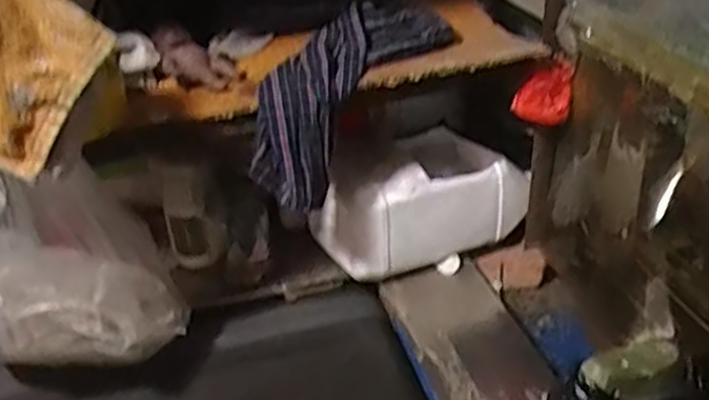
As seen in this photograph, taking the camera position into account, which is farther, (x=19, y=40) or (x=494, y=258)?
(x=494, y=258)

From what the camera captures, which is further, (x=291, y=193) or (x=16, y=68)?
(x=291, y=193)

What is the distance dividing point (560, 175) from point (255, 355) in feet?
1.420

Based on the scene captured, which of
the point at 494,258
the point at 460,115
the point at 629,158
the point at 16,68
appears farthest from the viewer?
the point at 460,115

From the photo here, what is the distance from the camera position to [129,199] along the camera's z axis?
104.0 cm

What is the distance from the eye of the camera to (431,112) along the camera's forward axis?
41.80 inches

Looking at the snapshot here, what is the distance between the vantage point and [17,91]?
57.4 cm

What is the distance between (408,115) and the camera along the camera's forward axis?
1047mm

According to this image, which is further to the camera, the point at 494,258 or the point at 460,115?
the point at 460,115

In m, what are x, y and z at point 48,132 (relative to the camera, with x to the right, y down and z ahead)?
(-0.255, -0.057, 0.592)

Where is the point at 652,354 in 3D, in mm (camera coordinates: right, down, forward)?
(281, 145, 668)

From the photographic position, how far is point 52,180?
0.617m

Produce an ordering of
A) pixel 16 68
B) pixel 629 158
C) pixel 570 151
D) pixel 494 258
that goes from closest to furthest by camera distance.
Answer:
pixel 16 68 < pixel 629 158 < pixel 570 151 < pixel 494 258

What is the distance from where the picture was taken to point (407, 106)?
1044 mm

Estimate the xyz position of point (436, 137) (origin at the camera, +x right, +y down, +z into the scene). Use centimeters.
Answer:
(12.1, -9.3, 105.4)

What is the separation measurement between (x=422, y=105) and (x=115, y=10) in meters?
0.443

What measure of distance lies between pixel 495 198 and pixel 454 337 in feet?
0.610

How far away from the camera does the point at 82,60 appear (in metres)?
0.571

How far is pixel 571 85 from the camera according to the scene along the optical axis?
797 millimetres

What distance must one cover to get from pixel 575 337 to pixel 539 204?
17.7 centimetres

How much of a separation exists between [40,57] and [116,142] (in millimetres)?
243

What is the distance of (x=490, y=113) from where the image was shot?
1.092m

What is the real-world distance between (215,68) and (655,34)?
461 mm
